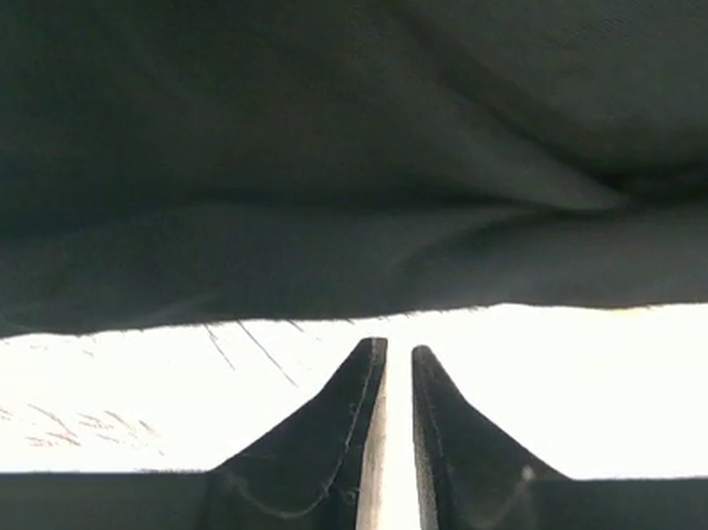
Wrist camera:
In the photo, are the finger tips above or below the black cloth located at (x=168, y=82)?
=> Below
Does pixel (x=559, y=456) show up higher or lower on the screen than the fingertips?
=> Lower
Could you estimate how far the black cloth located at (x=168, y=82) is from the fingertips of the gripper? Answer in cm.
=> Around 7.1cm
